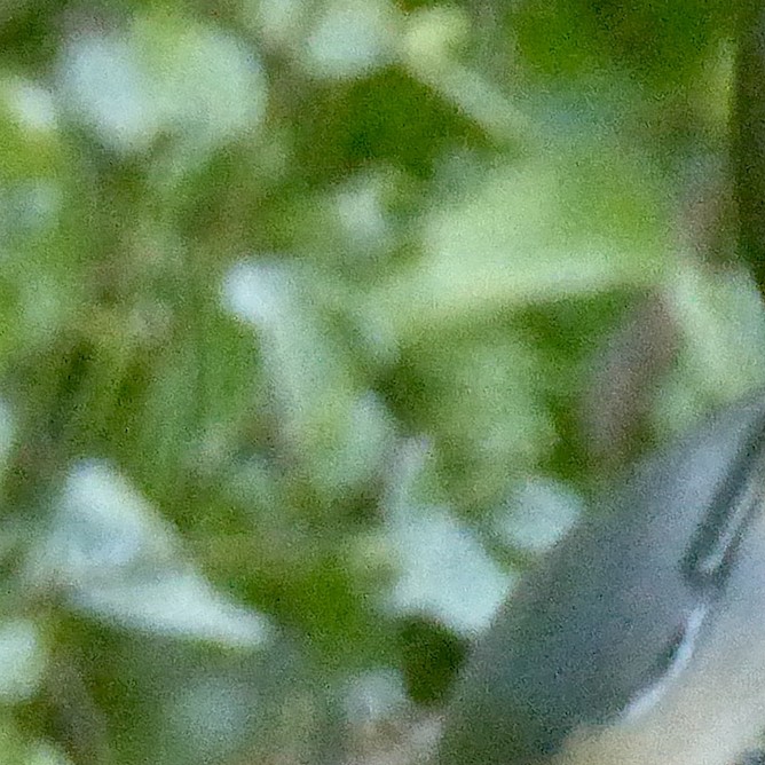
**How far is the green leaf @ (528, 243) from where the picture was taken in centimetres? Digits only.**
81.9

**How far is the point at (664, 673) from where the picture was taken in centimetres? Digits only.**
62.3

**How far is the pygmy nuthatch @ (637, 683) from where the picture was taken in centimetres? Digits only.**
62.0

